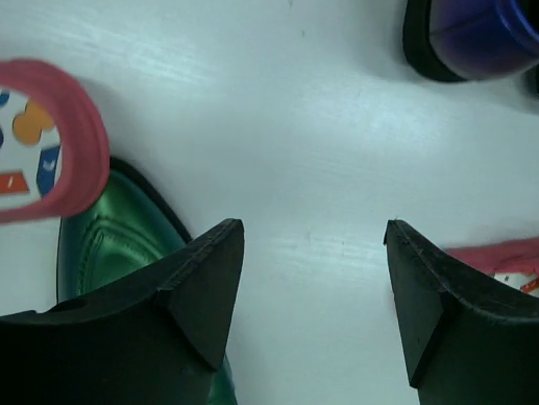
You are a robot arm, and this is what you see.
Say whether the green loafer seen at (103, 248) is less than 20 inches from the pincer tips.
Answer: Yes.
